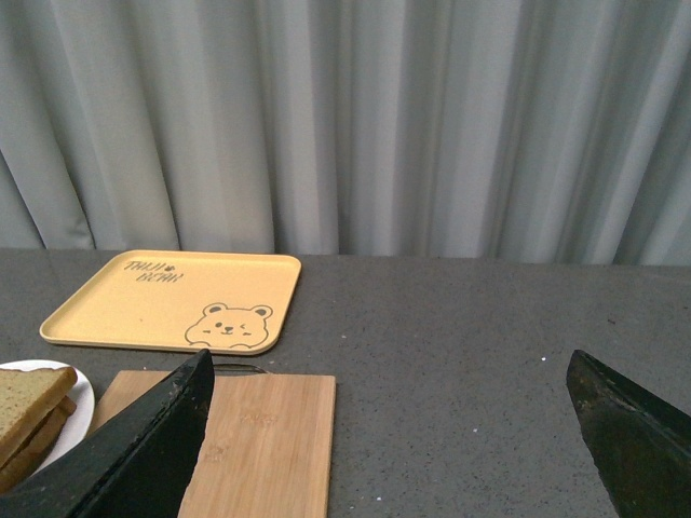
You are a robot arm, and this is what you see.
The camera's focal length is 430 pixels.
Find the tray and give the pixel.
Answer: [174, 297]
Please report the distance between the lens and the board seen at [260, 442]. Reply in plain English.
Answer: The range from the camera to the board seen at [260, 442] is 0.395 meters.
